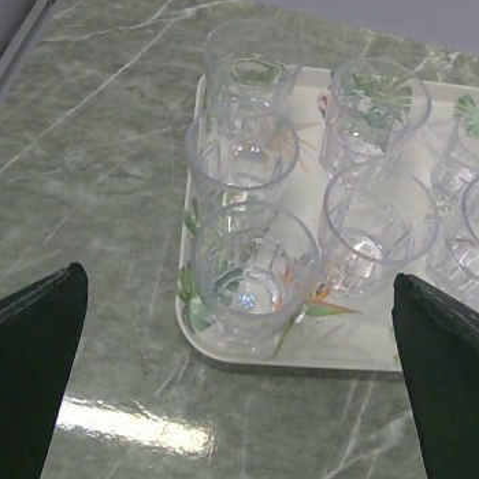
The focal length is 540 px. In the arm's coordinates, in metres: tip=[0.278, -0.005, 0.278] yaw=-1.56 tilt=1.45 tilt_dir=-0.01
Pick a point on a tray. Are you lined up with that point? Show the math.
Tray: at (348, 335)
Spot straight below the gripper: (191, 447)
Offset right in the image ≈ 0.116 m
Offset up in the image ≈ 0.086 m
Image right, in the arm's axes = (cos(yaw), sin(yaw)) = (cos(-1.56), sin(-1.56)) = (0.011, -1.000)
Image up, in the arm's axes = (-sin(yaw), cos(yaw)) = (1.000, 0.011)
Move = offset right × image right + offset up × image up = 0.116 × (0.011, -1.000) + 0.086 × (1.000, 0.011) = (0.087, -0.115) m
New position = tip + move = (0.278, -0.005) + (0.087, -0.115) = (0.365, -0.120) m
Length of the move = √(0.087² + (-0.115)²) = 0.144 m
Lined up (within 0.02 m)? 0.144 ≥ 0.02, so no
